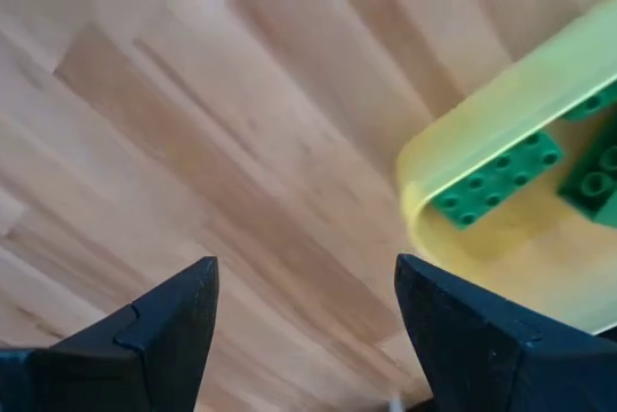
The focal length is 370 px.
Input: which closer to fingertip, the yellow bin seen at x=546, y=258 or the bright green block seen at x=597, y=107
Output: The bright green block.
